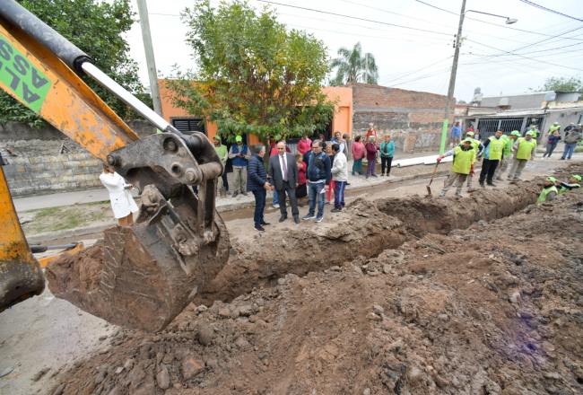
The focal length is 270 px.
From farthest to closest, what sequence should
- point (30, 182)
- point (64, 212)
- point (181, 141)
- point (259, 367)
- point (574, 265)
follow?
point (30, 182)
point (64, 212)
point (574, 265)
point (259, 367)
point (181, 141)

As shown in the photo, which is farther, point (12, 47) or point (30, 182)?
point (30, 182)

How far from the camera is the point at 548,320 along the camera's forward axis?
7.84 ft

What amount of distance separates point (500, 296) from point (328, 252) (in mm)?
2284

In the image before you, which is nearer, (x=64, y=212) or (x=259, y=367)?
(x=259, y=367)

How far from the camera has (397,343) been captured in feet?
6.55

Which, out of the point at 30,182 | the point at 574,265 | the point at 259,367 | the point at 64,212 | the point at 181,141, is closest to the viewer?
the point at 181,141

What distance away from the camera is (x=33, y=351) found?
2977 mm

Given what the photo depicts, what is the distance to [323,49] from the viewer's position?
8.25 meters

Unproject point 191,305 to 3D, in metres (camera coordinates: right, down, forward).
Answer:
(-1.22, 1.32, 3.28)

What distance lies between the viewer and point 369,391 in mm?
1744

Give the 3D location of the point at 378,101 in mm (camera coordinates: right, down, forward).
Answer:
(4797, -5240, 14781)

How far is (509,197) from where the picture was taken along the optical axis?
701 centimetres

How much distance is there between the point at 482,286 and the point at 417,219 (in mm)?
3195

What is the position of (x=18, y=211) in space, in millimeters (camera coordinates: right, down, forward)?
(-7542, 384, 7441)

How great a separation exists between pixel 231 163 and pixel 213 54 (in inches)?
125

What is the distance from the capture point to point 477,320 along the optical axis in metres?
2.37

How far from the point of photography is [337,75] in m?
25.8

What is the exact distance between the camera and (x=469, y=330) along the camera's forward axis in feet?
7.33

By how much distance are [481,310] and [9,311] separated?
560 cm

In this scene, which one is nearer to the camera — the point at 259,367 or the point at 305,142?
the point at 259,367

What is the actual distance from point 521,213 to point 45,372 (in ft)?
27.7

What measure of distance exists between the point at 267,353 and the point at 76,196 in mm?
9419
